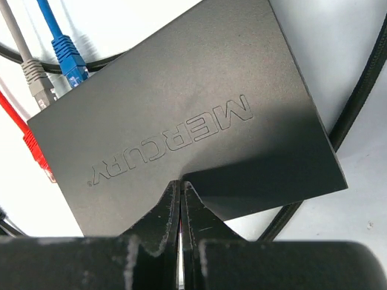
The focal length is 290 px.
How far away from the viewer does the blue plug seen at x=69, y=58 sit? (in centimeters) Maybe 17.5cm.
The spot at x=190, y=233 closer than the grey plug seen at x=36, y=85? yes
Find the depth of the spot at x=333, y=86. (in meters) 0.146m or so.
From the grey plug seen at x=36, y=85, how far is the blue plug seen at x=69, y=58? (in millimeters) About 36mm.
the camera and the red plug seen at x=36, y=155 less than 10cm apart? no
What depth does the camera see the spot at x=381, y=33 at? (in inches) The camera is 5.3in from the spot at x=381, y=33.
